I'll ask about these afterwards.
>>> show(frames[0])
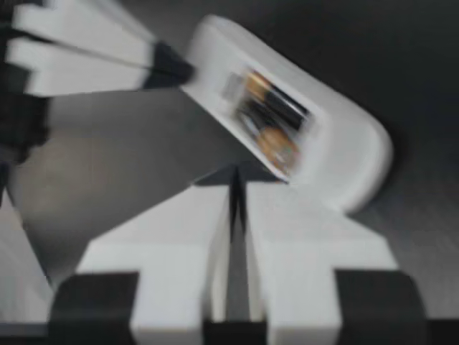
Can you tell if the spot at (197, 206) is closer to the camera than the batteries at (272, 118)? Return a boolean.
True
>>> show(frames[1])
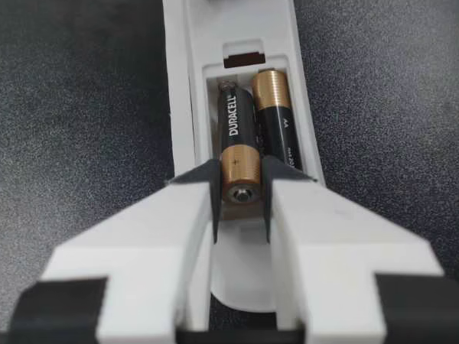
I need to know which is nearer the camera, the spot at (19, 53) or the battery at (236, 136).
The battery at (236, 136)
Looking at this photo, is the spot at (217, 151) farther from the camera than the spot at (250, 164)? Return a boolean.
True
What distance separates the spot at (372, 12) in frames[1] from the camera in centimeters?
21.9 cm
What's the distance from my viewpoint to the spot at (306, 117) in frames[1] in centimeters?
17.5 cm
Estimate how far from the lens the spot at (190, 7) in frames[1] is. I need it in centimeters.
19.7 cm
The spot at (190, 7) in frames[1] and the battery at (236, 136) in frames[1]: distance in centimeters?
7.5 cm
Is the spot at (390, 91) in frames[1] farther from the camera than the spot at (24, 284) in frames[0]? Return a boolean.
False
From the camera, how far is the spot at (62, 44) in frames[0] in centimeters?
21.7 cm
